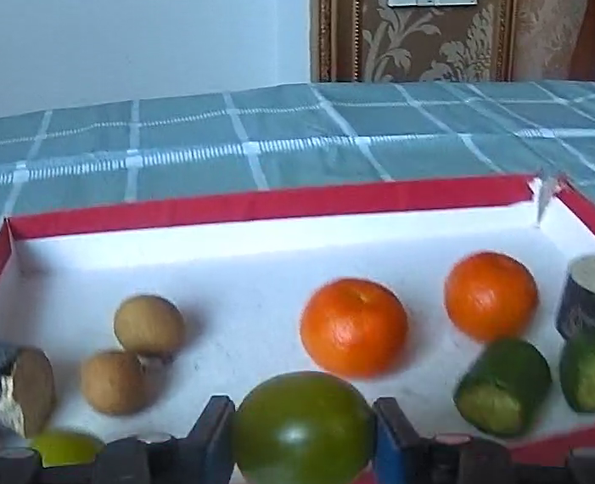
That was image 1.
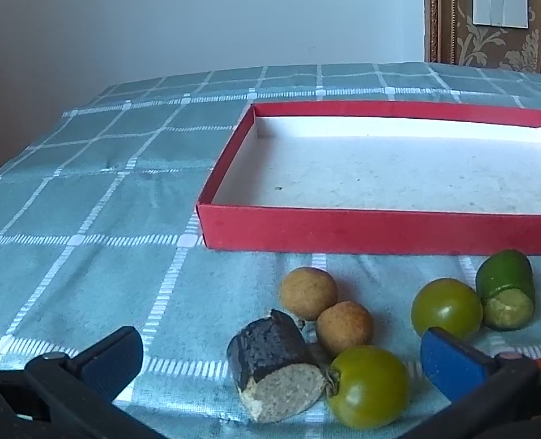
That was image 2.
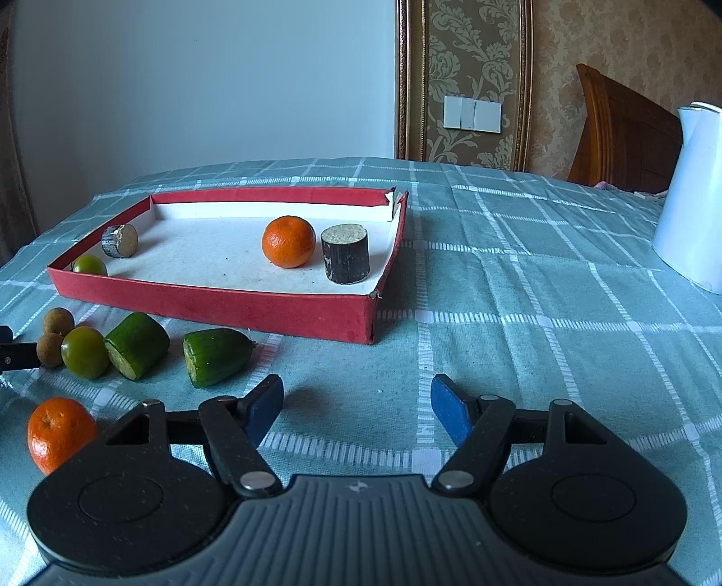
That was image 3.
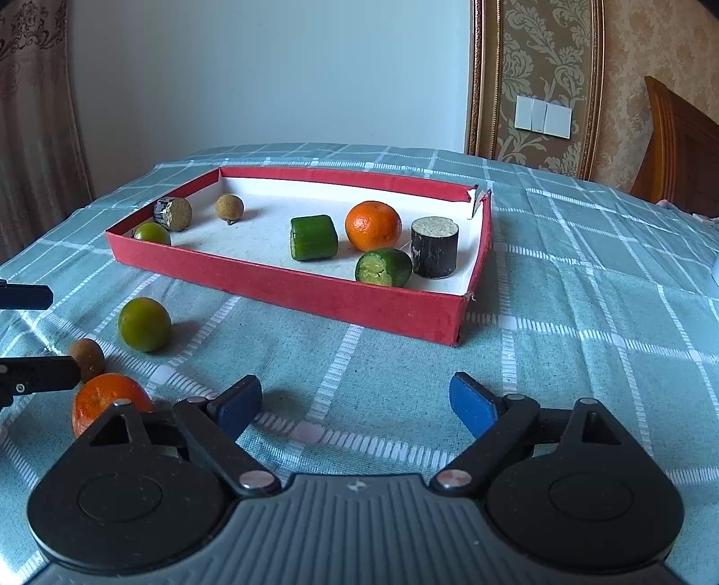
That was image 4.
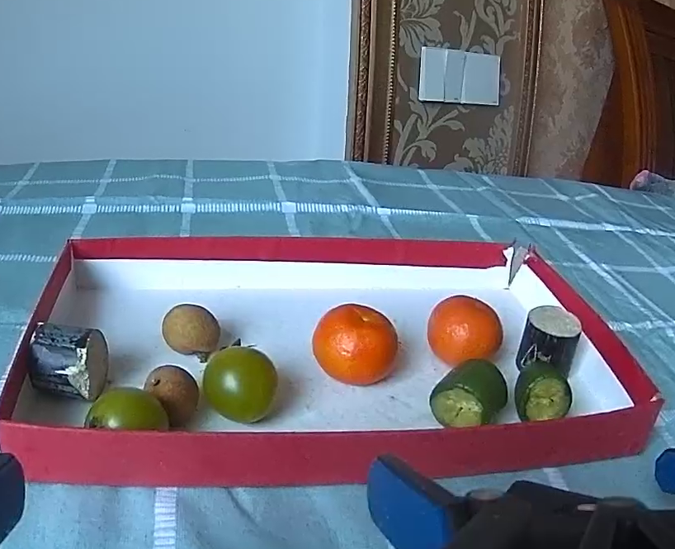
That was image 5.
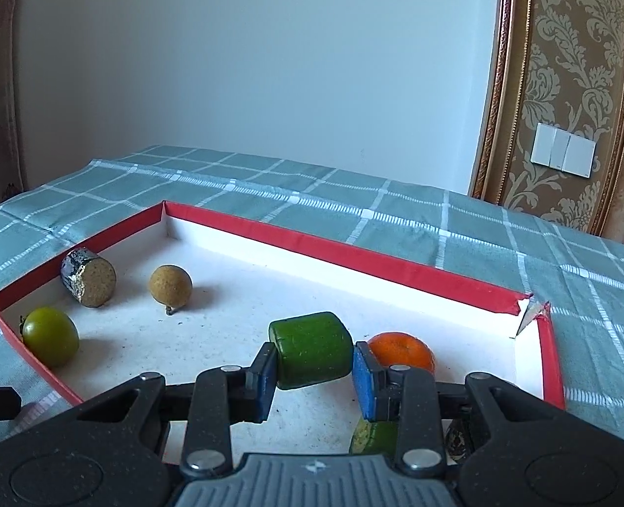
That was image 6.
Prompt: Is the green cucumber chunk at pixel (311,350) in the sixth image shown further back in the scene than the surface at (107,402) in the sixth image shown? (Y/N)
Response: Y

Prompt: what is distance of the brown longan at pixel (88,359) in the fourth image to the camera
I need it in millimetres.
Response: 149

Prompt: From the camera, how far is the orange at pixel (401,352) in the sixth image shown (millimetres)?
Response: 168

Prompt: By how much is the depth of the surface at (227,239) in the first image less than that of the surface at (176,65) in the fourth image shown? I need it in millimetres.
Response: 350

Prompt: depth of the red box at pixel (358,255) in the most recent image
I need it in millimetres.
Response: 264

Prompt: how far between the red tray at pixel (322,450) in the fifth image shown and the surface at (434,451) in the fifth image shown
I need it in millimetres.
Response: 49

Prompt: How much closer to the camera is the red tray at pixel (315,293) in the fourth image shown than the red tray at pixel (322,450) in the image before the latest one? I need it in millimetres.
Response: 50

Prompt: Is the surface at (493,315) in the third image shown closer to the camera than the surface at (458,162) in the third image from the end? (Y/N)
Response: Y

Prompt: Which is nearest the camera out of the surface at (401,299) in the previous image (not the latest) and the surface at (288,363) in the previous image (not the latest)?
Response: surface at (288,363) in the previous image (not the latest)

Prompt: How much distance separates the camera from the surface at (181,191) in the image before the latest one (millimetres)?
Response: 585

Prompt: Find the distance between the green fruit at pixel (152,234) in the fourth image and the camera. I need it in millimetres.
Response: 246

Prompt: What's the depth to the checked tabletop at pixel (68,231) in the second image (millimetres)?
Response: 306

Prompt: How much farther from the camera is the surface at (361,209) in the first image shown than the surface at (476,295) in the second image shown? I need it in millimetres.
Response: 174

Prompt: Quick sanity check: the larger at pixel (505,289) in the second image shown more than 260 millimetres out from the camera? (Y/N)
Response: N

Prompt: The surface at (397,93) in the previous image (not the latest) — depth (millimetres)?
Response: 953

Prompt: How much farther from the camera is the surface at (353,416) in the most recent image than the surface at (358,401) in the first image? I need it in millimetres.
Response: 37

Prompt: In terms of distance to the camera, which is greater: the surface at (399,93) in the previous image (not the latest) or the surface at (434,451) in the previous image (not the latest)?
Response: surface at (399,93) in the previous image (not the latest)

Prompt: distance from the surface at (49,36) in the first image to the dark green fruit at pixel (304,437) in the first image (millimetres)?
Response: 769

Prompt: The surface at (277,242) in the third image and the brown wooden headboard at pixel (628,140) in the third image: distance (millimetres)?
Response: 1230

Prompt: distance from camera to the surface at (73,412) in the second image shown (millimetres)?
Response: 69

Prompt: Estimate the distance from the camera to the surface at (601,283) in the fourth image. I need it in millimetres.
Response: 238

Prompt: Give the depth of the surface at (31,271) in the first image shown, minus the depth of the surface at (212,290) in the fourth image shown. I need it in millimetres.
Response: 92

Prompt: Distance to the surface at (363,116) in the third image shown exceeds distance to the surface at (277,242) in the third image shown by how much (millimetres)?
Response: 560

